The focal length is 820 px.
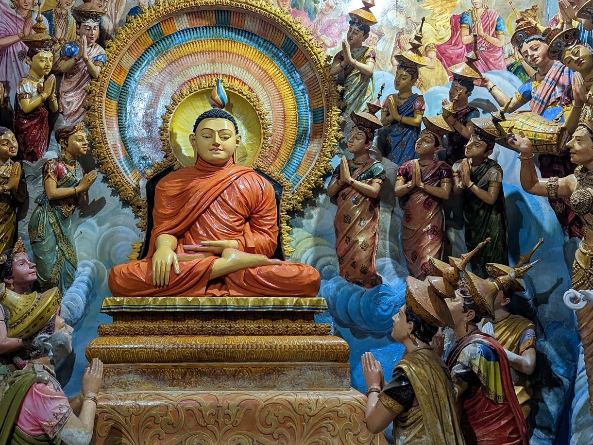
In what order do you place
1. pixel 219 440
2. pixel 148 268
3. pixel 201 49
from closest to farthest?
1. pixel 219 440
2. pixel 148 268
3. pixel 201 49

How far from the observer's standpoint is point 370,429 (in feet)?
14.7

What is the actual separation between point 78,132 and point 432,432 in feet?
13.7

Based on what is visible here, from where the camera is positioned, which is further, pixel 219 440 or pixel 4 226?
pixel 4 226

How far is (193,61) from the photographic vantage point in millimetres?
7445

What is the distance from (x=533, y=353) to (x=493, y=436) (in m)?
1.58

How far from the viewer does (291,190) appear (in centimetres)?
721

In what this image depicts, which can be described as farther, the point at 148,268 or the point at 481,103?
the point at 481,103

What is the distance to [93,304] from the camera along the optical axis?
692cm

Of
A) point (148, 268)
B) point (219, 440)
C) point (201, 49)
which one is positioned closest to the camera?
point (219, 440)

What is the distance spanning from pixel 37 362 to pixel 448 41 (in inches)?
193

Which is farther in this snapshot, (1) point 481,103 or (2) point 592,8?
(1) point 481,103

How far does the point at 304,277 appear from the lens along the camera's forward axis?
5954mm

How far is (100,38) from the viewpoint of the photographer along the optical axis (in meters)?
7.38

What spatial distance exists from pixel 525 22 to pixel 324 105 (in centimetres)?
183

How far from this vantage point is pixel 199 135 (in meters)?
6.76

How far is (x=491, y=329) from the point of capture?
6125 millimetres

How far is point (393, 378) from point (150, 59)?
417cm

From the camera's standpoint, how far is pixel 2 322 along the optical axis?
19.2 ft

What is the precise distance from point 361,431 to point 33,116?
394 centimetres

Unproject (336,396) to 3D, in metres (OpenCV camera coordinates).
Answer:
(0.26, 1.12, 5.29)

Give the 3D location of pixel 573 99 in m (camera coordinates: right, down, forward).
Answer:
(2.09, -0.93, 6.25)

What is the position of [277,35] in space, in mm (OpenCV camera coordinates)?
(-180, -1719, 7483)
